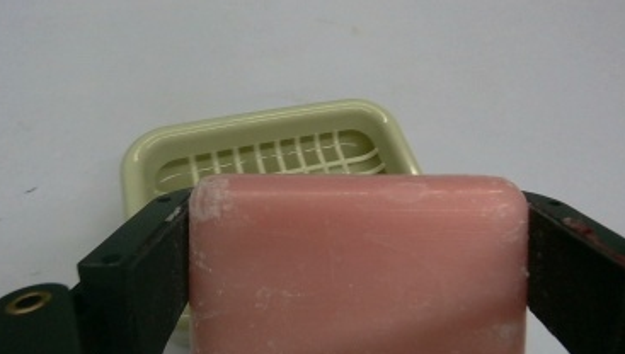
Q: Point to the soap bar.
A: (355, 281)
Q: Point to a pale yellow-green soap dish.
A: (278, 150)
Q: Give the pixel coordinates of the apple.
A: no apple in this image
